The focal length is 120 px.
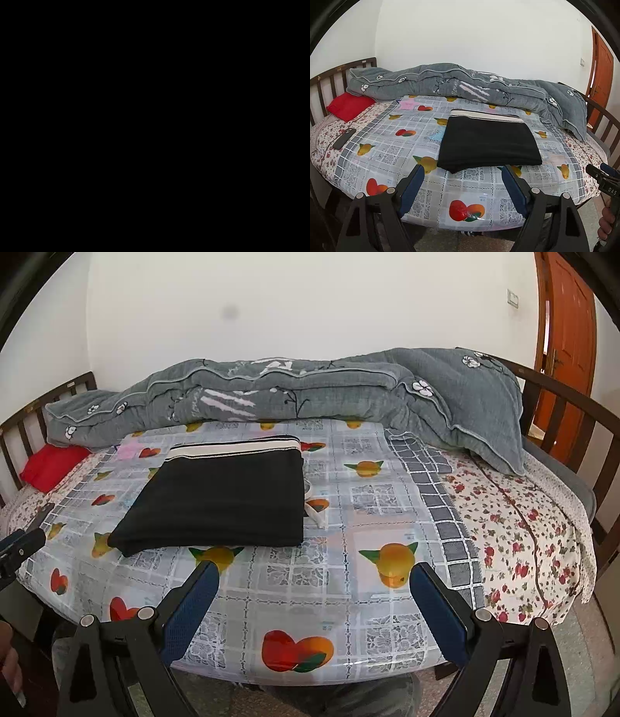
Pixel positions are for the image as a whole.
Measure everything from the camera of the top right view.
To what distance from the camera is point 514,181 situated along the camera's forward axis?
0.084m

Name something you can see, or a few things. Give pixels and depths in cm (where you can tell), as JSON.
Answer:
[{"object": "dark slatted headboard", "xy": [333, 87]}, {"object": "glossy plastic cloth", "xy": [391, 139], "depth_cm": 37.4}, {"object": "plain white wall", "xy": [475, 33], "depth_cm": 68.7}, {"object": "red pillow", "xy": [348, 106]}, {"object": "bed", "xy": [322, 135]}, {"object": "dark phone", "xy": [344, 139]}]

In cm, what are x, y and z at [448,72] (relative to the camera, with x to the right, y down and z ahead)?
(-9.0, -38.8, 67.1)

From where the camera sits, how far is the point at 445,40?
28.96 inches

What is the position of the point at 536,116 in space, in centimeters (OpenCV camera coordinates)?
(47.8, -11.6, 66.1)

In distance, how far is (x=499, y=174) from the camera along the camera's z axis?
1.008ft

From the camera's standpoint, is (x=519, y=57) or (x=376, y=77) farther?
(x=519, y=57)

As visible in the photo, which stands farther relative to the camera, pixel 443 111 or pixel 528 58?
pixel 528 58

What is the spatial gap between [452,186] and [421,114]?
1.285 feet

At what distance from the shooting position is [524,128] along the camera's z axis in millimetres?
437

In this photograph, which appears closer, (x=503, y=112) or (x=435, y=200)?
(x=435, y=200)

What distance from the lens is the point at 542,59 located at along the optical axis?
738 mm

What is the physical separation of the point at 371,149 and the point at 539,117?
0.896 m

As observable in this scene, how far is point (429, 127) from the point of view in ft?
1.504

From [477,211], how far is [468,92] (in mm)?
582

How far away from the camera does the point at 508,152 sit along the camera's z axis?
1.099ft

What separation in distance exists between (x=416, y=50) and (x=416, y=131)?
2.709ft

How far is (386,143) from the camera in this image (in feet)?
1.156
